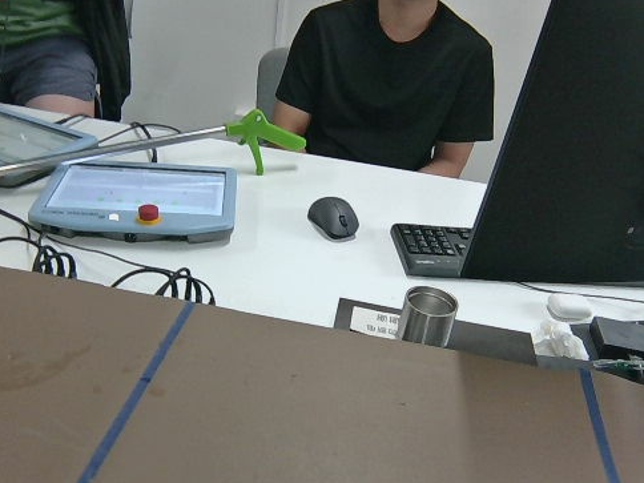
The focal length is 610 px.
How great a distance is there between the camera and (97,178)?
39.52 inches

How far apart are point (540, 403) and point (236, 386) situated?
278mm

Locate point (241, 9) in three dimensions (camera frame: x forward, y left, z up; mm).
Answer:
(2356, 307, 882)

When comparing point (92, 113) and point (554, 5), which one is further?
point (92, 113)

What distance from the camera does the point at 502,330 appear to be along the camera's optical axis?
0.710m

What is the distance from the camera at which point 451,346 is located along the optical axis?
673 mm

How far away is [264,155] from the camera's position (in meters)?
1.252

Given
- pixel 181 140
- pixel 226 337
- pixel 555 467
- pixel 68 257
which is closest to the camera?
pixel 555 467

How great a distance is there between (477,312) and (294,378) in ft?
1.300

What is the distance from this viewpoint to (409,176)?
1248 mm

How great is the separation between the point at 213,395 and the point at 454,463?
20.7cm

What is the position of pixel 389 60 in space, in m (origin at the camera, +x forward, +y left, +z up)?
(1.368, -0.149, 0.400)

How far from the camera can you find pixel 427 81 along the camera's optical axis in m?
1.364

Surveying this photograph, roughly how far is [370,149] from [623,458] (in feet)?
3.312

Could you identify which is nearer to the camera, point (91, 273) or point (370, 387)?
point (370, 387)

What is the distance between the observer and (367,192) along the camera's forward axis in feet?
3.806

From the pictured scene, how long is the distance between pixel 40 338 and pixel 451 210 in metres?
0.774

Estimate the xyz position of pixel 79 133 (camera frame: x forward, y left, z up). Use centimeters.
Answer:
(113.7, 44.8, 19.9)

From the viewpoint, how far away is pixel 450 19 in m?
1.379

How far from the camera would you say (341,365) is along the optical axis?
0.577 meters

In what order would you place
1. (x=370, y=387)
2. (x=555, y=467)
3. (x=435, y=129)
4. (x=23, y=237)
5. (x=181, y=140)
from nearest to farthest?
(x=555, y=467) < (x=370, y=387) < (x=23, y=237) < (x=181, y=140) < (x=435, y=129)

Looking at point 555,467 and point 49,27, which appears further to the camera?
point 49,27

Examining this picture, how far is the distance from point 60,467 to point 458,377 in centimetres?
34.9
